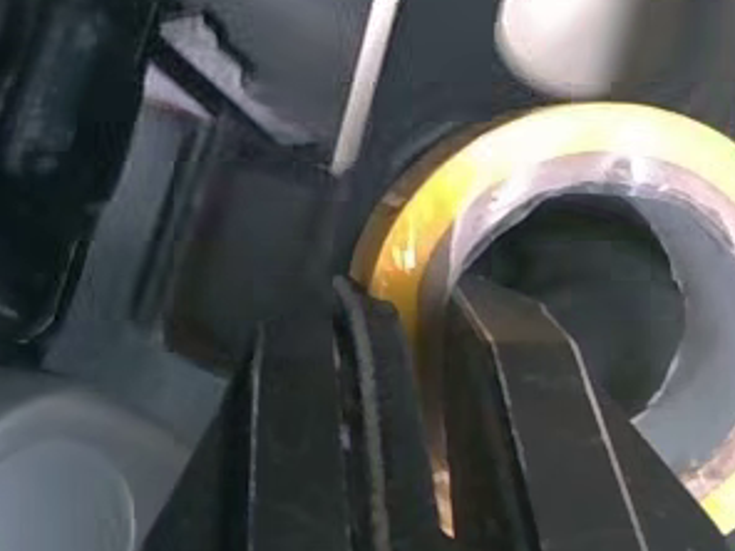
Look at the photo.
What distance separates the spot at <564, 294> from the camera (centimetres)?

I'd estimate 12.0 centimetres.

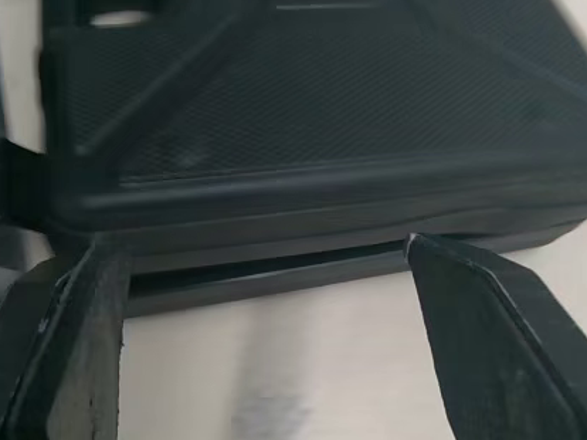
What distance separates the spot at <356, 229> from the camera (centimetres)?

I'd estimate 16.3 centimetres.

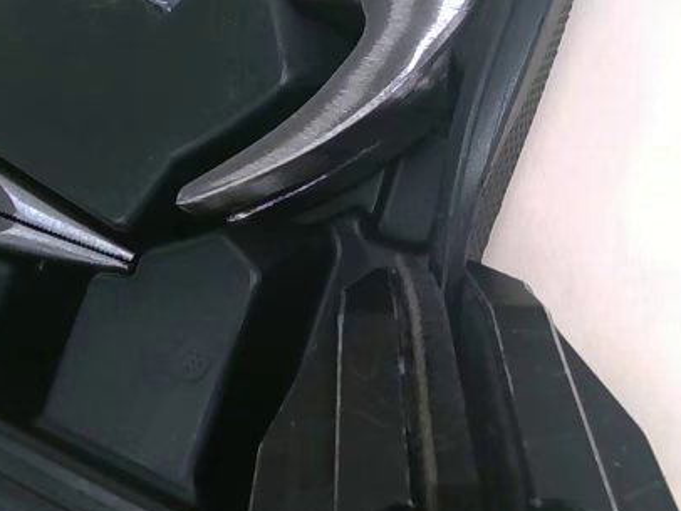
What distance separates the spot at <326, 101> from the camera (centimetres)?

I'd estimate 9.9 centimetres.

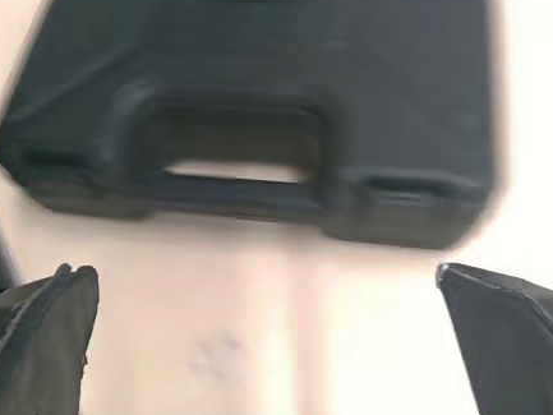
What distance separates the spot at <190, 23> from the camera (centimetres)?

I'd estimate 23.8 centimetres.

